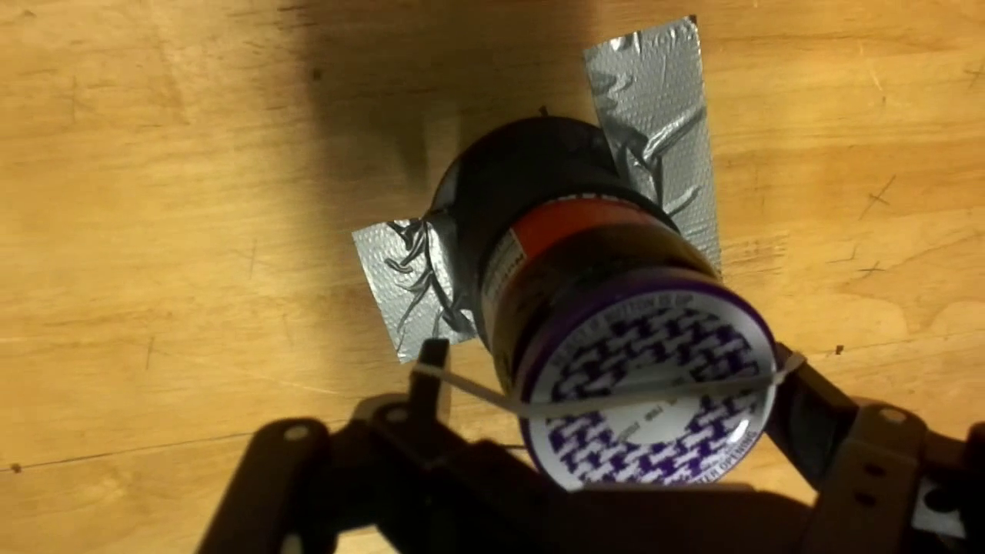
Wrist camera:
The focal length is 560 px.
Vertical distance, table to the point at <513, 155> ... 20 mm
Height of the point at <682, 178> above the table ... 0 mm
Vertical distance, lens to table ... 243 mm
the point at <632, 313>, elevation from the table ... 127 mm
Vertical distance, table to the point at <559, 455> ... 128 mm
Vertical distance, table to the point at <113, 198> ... 0 mm
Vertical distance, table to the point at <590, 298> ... 123 mm
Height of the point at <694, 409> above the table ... 128 mm
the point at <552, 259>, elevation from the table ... 98 mm
